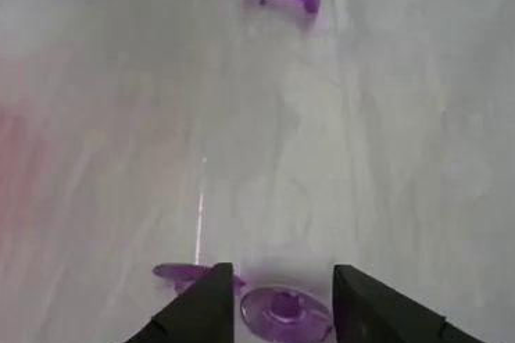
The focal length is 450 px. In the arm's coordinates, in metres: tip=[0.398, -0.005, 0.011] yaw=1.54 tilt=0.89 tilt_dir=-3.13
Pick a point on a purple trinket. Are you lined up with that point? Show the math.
Purple trinket: pixel (285, 315)
Where the gripper would land if lowered vertically: (284, 300)
Error right in the image ≈ 0.000 m
Error up in the image ≈ -0.004 m
Image right, in the arm's axes = (cos(yaw), sin(yaw)) = (cos(1.54), sin(1.54)) = (0.031, 1.000)
Image up, in the arm's axes = (-sin(yaw), cos(yaw)) = (-1.000, 0.031)
Move = error right × image right + error up × image up = 0.000 × (0.031, 1.000) + (-0.004) × (-1.000, 0.031) = (0.004, 0.000) m
Goal = tip + move = (0.398, -0.005) + (0.004, 0.000) = (0.402, -0.005) m
Distance to move = √(0.004² + 0.000²) = 0.004 m
Lined up (within 0.02 m)? 0.004 < 0.02, so yes
